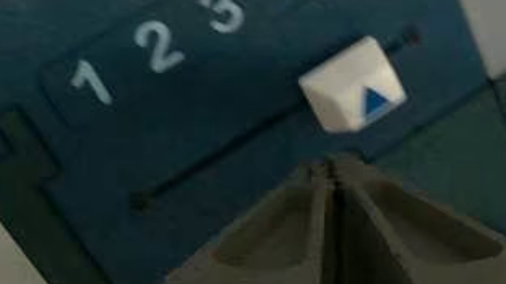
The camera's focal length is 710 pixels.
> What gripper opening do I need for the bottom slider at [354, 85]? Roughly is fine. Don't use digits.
two centimetres
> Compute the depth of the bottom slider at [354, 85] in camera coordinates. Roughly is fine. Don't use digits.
fourteen centimetres
